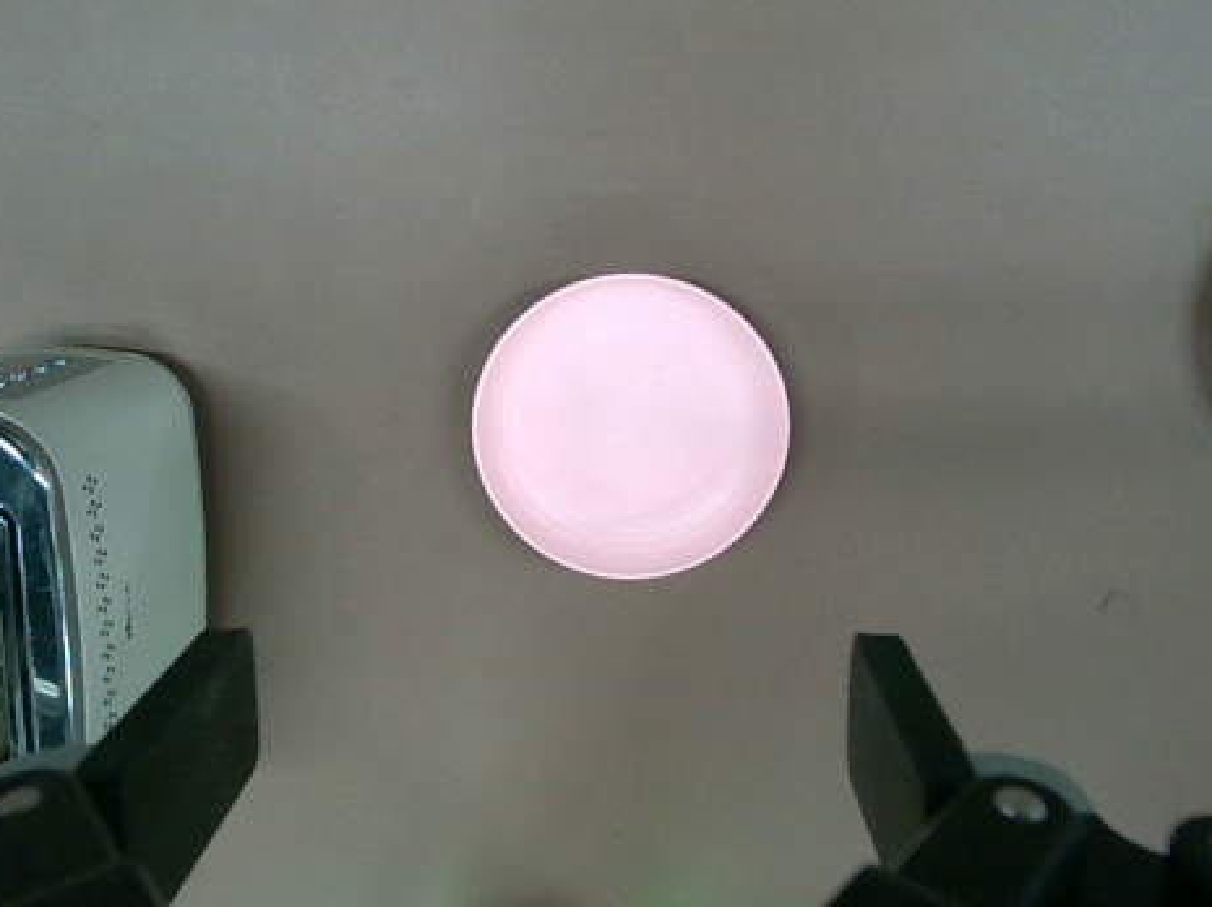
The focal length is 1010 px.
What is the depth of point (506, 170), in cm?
63.6
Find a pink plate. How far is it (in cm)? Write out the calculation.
Position in the image: (634, 426)
Endpoints: (473, 426), (788, 426)
Size in pixels = 788 - 473 = 315 px
Actual size ≈ 20.1 cm
Distance from the camera = focal length × actual size / size in pixels = 1010 × 20.1 / 315 = 64.4 cm
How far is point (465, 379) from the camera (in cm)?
65.8
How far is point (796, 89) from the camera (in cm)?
62.6
